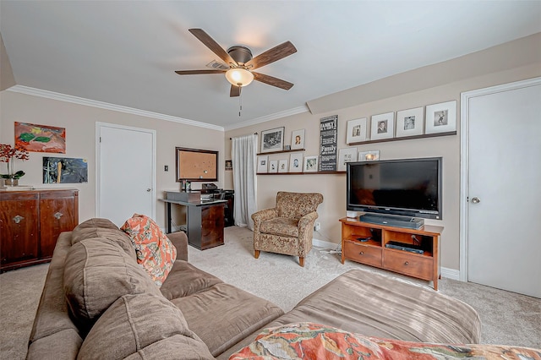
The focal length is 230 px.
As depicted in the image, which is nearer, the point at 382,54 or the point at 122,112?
the point at 382,54

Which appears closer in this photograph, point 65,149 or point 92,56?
point 92,56

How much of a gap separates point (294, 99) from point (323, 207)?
178 cm

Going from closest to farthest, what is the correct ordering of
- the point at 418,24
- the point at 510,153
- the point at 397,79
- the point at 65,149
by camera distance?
the point at 418,24
the point at 510,153
the point at 397,79
the point at 65,149

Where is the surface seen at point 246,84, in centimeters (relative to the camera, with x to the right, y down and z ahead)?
(-25, -98, 231)

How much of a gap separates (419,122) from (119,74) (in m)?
3.67

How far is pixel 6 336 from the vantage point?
1588mm

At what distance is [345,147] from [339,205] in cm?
89

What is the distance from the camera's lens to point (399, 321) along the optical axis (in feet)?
3.44

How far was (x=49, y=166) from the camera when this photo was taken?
3281 mm

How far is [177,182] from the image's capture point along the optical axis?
4.66m

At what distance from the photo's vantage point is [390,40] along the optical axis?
2.04m

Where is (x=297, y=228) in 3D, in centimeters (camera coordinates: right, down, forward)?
(34, 63, 291)

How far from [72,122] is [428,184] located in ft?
16.2

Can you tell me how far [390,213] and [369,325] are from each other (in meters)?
1.98

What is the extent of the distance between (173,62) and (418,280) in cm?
356

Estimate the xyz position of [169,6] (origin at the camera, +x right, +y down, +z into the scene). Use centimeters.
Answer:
(-75, -128, 167)

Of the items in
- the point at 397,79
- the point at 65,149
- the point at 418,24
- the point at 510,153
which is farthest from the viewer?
the point at 65,149

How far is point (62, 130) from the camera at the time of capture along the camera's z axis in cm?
338

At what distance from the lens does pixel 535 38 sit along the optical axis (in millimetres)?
1992

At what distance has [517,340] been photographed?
157 centimetres

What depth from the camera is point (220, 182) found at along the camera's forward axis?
543 cm

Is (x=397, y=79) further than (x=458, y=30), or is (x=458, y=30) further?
(x=397, y=79)
